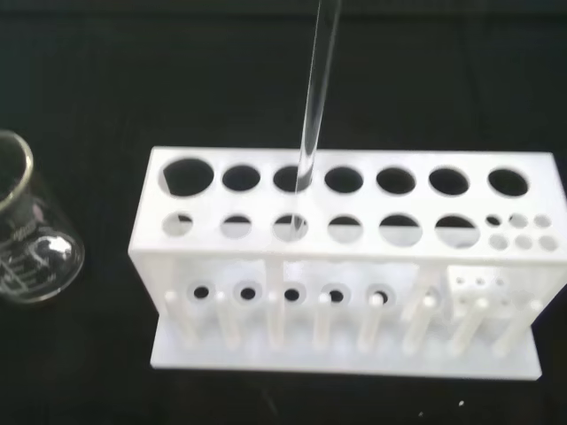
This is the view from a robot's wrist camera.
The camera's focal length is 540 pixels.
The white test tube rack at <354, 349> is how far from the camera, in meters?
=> Around 0.327m
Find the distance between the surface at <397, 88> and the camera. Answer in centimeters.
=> Around 46.1cm
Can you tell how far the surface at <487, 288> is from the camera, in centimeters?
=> Around 33.0cm
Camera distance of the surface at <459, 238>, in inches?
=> Around 14.5in
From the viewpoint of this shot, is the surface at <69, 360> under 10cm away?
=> No
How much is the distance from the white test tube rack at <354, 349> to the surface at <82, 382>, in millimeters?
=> Around 163mm
